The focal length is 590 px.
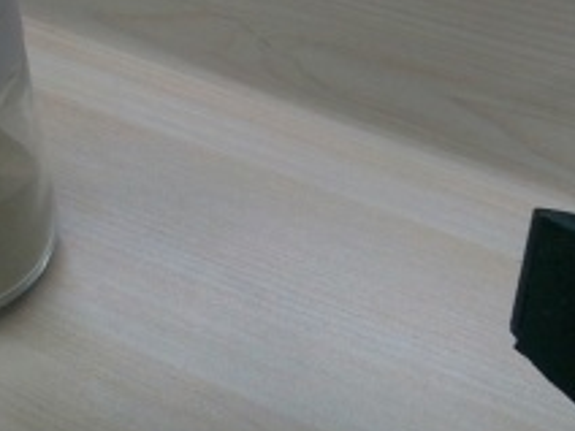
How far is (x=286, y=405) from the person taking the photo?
199mm

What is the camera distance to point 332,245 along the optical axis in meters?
0.241

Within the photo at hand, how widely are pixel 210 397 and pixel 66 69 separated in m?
0.173

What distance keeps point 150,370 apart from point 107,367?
0.048 ft

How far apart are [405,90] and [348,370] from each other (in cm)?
15.3

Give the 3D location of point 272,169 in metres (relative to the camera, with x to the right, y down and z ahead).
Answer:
(-0.007, -0.020, 0.259)

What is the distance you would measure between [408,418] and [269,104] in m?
0.149

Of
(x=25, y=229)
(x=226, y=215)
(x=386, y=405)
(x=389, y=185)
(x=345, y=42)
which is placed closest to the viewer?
(x=25, y=229)

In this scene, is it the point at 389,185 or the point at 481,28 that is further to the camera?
the point at 481,28

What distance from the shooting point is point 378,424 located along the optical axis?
0.665 feet

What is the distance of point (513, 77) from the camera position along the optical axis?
0.327m

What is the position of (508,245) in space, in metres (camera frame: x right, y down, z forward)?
(0.087, 0.011, 0.259)

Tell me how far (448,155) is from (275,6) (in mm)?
128

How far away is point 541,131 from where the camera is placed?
0.304 metres

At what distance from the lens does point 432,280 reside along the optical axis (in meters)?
0.240

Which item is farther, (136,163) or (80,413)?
(136,163)

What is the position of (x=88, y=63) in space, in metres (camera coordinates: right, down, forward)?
(-0.098, -0.075, 0.277)

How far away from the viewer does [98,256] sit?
0.711 ft

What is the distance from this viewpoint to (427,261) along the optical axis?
24.6 cm

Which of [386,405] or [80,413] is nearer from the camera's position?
[80,413]

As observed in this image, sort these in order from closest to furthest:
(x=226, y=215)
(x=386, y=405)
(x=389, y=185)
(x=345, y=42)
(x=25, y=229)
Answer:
(x=25, y=229) < (x=386, y=405) < (x=226, y=215) < (x=389, y=185) < (x=345, y=42)

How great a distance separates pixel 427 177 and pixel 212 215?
3.84 inches

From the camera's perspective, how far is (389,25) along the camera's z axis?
33.6cm
